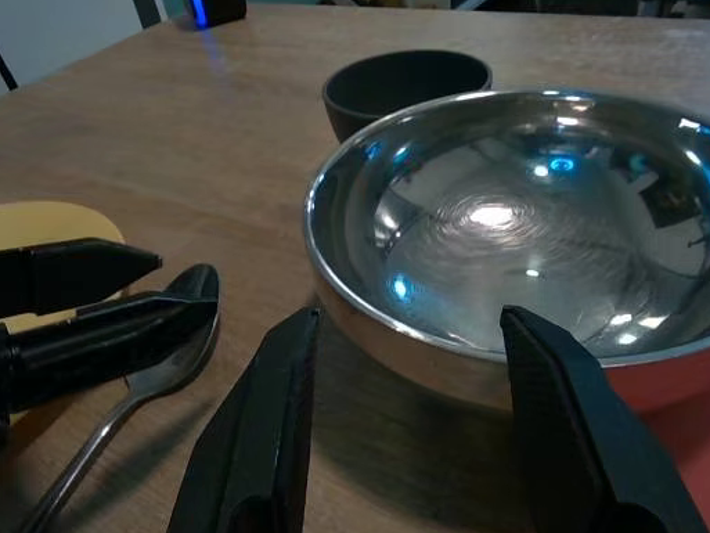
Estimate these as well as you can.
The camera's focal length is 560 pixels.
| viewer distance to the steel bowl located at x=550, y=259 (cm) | 23 |
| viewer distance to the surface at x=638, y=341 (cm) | 20 |
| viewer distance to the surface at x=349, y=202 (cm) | 23 |
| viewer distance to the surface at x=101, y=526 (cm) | 19 |
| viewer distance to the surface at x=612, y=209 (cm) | 23 |
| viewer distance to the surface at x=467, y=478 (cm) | 18 |
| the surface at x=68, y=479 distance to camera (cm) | 20 |
